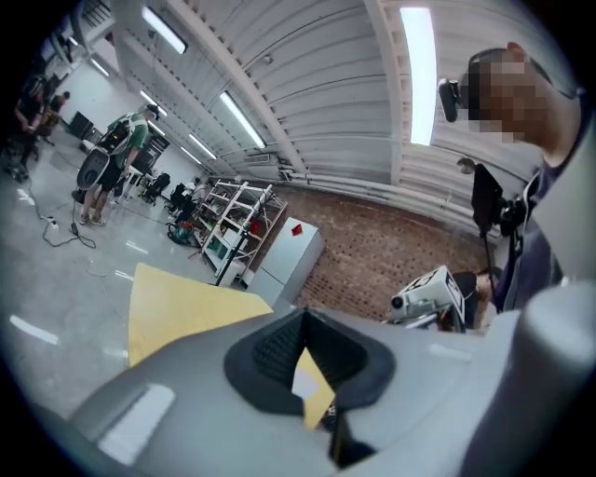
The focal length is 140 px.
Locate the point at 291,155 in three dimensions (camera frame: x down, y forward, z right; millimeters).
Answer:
(-1713, 2607, -198)

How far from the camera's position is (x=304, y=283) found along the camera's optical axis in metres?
2.231

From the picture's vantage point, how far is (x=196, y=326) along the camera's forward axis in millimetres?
294

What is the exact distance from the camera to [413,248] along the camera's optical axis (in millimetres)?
1716

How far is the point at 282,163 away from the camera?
315.1cm

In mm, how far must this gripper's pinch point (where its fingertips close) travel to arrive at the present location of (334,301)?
2067

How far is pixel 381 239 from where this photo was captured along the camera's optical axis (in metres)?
1.979

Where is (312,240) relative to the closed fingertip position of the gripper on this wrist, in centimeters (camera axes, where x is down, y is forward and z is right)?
(-3.3, 174.8, 13.5)

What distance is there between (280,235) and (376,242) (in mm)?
1445

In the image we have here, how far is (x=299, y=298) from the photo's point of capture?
217.2cm

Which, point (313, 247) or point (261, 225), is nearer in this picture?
point (313, 247)

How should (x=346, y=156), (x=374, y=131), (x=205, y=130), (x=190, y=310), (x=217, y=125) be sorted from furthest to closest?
(x=205, y=130)
(x=217, y=125)
(x=346, y=156)
(x=374, y=131)
(x=190, y=310)

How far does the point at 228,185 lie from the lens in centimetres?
360.2

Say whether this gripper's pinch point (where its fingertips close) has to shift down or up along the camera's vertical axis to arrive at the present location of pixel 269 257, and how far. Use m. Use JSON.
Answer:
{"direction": "down", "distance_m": 0.205}

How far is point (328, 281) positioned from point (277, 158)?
291.7 cm

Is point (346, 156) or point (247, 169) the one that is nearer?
point (346, 156)

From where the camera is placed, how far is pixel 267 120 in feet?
6.354

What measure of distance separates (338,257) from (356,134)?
1870 millimetres

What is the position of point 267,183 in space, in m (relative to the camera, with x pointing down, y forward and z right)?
(-1.633, 3.857, -0.983)

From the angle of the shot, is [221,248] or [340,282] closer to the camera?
[340,282]

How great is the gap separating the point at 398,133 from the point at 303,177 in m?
1.897

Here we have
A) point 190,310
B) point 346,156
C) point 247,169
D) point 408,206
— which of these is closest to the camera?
point 190,310

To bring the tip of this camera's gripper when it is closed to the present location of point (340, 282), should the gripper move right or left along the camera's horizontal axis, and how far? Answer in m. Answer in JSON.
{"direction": "right", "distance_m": 0.567}

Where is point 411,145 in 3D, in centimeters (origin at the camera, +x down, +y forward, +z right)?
(-119.7, 133.0, 139.6)

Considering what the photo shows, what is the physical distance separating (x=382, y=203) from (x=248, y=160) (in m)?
3.413

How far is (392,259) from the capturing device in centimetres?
180.3

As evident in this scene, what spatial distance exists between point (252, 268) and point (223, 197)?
6.766ft
